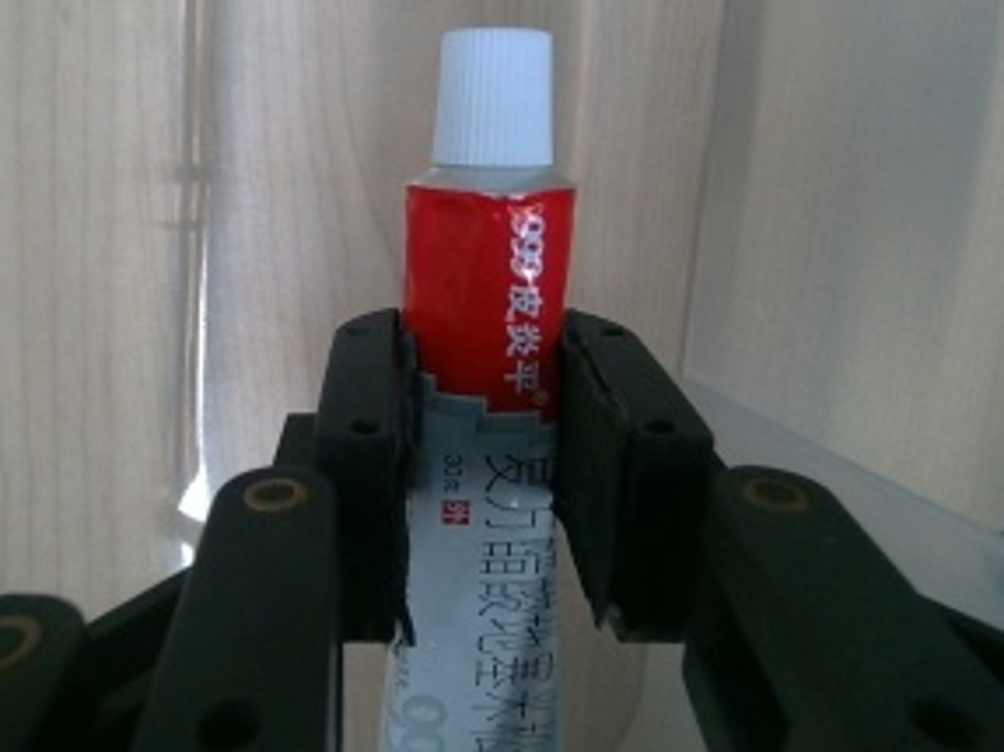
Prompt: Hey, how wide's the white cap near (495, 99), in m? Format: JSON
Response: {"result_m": 0.014}

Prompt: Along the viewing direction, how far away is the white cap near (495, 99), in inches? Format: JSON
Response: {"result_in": 3.6}

